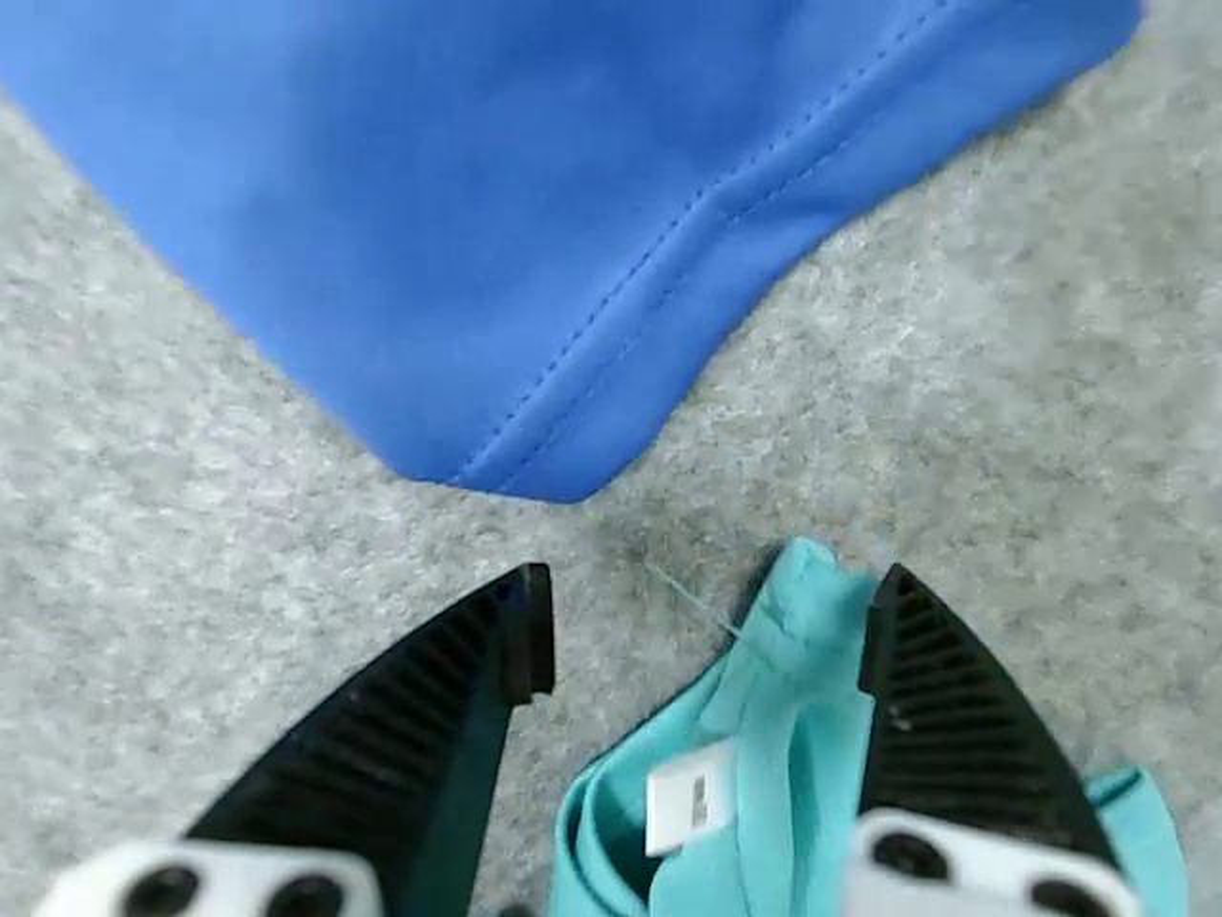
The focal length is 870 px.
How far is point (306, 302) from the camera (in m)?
0.10
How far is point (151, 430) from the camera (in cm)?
13.0
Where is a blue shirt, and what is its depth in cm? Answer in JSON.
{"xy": [476, 191], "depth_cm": 10.0}
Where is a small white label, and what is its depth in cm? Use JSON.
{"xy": [690, 799], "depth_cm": 14.8}
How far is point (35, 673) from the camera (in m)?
0.14
